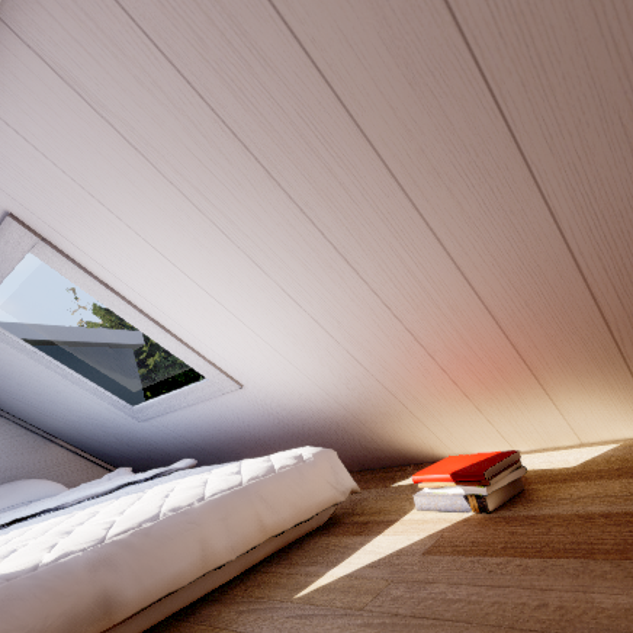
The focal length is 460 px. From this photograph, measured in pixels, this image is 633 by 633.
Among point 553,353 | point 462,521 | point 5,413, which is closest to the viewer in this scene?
point 462,521

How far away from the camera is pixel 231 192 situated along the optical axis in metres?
1.16

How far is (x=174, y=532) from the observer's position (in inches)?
40.4

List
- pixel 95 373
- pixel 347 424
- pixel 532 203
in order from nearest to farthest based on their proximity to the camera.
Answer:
pixel 532 203 → pixel 347 424 → pixel 95 373

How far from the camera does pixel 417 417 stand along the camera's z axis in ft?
5.55

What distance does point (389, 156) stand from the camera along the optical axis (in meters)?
0.99

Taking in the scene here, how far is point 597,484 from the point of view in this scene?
1112 mm

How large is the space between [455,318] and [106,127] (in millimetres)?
966

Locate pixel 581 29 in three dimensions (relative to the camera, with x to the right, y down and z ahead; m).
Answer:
(0.41, -0.44, 0.76)

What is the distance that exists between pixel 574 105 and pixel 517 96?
97mm

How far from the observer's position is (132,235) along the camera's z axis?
4.49 feet

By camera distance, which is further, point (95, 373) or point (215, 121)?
point (95, 373)

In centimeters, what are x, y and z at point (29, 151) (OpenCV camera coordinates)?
(-71, -40, 124)

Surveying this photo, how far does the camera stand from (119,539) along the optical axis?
954 mm

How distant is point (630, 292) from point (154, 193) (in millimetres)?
1177

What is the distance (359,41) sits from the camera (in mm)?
859

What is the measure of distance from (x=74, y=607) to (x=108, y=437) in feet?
6.53

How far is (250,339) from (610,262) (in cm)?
106

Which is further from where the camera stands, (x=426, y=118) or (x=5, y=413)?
(x=5, y=413)

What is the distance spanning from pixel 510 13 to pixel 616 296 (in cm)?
67

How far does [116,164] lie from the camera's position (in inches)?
47.1

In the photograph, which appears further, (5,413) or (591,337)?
(5,413)

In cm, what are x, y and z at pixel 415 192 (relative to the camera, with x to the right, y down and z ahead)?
(22, -26, 103)
